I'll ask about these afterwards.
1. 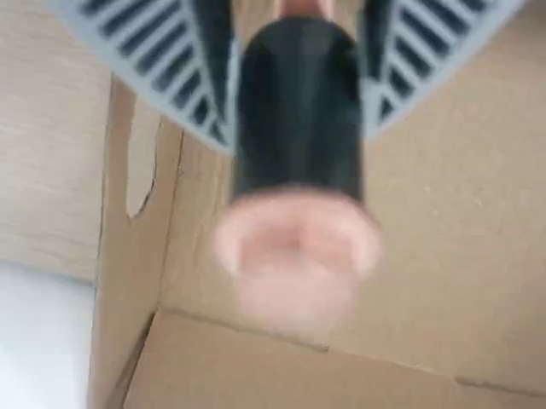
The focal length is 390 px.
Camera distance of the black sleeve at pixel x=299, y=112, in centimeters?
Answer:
10.0 cm
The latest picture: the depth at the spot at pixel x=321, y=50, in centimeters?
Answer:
11.0 cm
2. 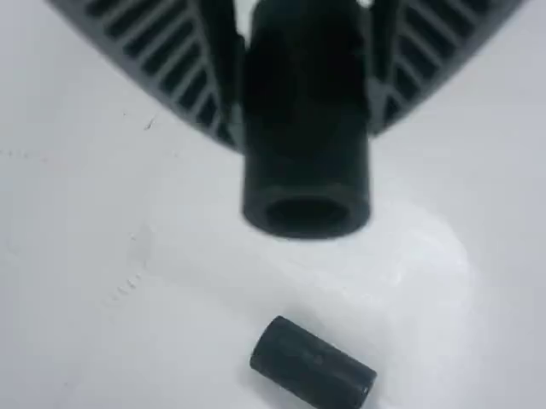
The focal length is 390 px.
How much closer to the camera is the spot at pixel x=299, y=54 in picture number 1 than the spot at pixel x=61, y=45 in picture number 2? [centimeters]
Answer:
13.3 cm
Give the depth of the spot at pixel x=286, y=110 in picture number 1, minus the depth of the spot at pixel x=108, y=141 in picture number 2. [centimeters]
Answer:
-15.2 cm
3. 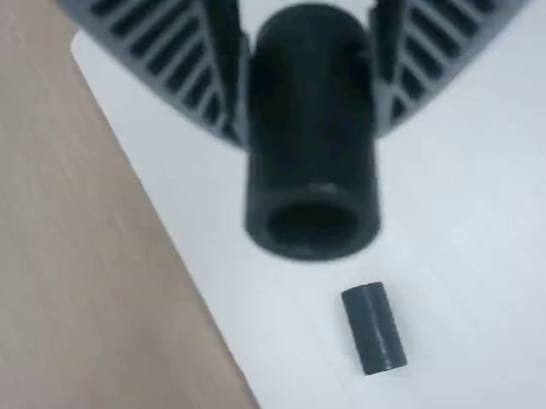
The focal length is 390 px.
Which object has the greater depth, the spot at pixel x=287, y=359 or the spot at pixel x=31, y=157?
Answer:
the spot at pixel x=287, y=359
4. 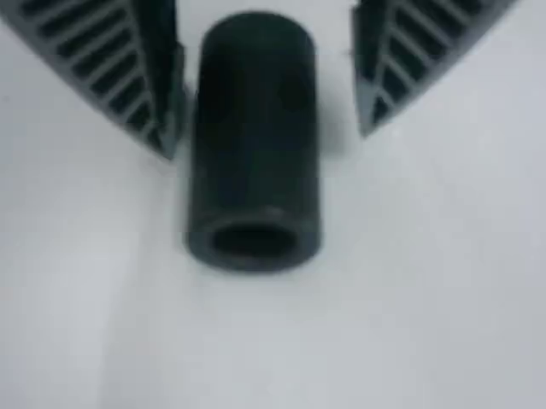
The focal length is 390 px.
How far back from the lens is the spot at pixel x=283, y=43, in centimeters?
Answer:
10.9 cm
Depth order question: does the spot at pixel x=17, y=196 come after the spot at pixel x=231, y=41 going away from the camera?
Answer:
yes
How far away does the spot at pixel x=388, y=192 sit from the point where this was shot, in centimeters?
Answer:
13.8 cm
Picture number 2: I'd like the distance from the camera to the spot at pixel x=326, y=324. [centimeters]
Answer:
27.2 cm
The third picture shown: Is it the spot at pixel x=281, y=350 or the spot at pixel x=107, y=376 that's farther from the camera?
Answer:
the spot at pixel x=281, y=350
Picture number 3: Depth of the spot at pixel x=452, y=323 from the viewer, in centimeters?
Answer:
33.6 cm
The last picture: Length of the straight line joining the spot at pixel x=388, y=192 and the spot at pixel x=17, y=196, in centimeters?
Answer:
12.8 cm
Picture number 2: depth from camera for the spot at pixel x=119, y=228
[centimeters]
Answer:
26.4 cm
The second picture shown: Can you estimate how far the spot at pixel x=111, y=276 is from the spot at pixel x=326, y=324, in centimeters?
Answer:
15.3 cm
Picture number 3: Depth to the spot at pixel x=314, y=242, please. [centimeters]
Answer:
12.2 cm
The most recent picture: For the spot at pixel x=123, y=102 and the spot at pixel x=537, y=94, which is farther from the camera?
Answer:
the spot at pixel x=537, y=94
